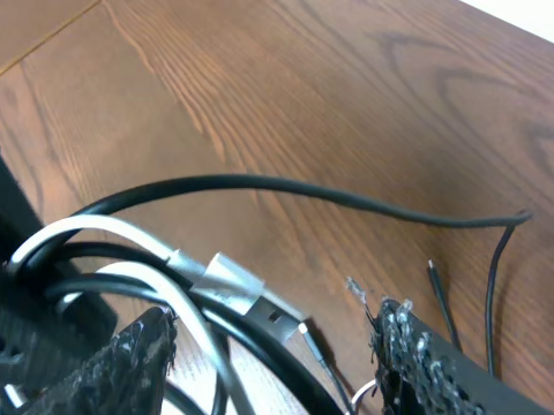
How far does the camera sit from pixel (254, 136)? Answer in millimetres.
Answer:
458 millimetres
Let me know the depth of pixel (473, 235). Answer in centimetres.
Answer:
33.9 centimetres
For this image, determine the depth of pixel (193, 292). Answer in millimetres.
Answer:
91 millimetres
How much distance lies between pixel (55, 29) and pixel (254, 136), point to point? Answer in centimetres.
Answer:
54.3 centimetres
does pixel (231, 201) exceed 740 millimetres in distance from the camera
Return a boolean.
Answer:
False
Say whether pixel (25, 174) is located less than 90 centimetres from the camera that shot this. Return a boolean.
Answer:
True
